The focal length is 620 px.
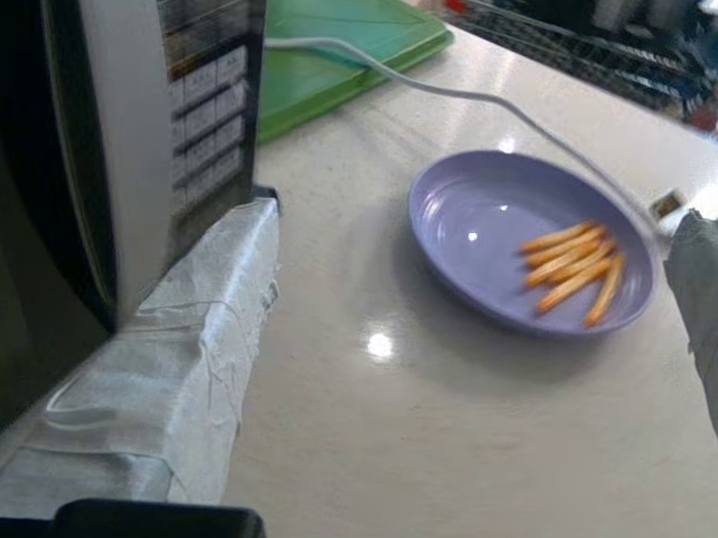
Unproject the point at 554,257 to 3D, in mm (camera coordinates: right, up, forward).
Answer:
(157, 9, 481)

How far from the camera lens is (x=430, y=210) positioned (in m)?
0.496

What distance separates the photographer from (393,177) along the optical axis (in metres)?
0.536

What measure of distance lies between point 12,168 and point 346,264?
25.9 cm

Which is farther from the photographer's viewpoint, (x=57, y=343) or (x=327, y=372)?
(x=327, y=372)

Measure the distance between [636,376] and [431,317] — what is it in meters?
0.151

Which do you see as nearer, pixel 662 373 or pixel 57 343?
pixel 57 343

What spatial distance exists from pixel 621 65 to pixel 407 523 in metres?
1.067

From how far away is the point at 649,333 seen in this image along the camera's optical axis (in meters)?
0.450

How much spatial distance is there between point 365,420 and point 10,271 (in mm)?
202

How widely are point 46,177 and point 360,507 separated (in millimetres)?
217

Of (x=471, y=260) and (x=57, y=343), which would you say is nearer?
(x=57, y=343)

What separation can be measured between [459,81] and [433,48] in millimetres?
54

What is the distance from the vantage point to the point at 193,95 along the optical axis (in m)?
0.288

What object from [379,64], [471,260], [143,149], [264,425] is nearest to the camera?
[143,149]

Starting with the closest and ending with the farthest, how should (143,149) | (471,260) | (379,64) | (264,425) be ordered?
(143,149) < (264,425) < (471,260) < (379,64)

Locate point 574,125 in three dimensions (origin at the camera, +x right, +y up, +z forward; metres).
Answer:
(0.228, 0.152, 0.633)

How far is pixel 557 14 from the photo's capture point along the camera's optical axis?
44.65 inches

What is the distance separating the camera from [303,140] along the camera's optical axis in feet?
1.805

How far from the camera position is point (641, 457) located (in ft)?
1.230

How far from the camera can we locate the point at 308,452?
0.346m

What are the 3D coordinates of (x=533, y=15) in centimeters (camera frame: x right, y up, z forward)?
(33.8, 49.2, 115.9)

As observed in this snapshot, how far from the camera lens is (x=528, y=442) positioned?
0.373 meters
